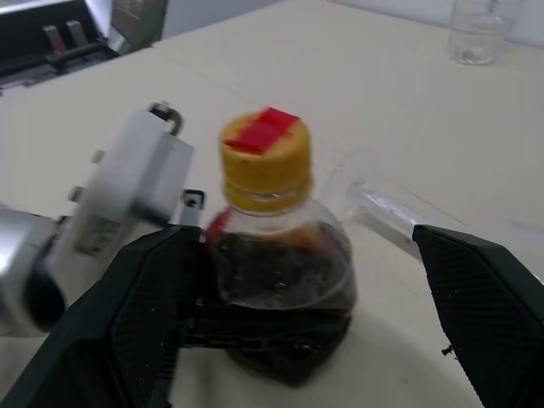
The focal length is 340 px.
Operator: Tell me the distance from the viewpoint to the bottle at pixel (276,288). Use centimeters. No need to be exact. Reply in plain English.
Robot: Measured from the camera, the bottle at pixel (276,288) is 12 cm away.
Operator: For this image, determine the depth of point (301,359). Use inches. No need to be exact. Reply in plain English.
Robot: The z-distance from the camera to point (301,359) is 7 in.
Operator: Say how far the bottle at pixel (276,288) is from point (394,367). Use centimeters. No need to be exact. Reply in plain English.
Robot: The distance separating the bottle at pixel (276,288) and point (394,367) is roughly 12 cm.
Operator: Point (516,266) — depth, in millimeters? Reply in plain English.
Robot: The camera is separated from point (516,266) by 69 mm.
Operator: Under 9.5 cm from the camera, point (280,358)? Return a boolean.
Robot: False
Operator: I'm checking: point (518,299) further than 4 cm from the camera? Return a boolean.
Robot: True
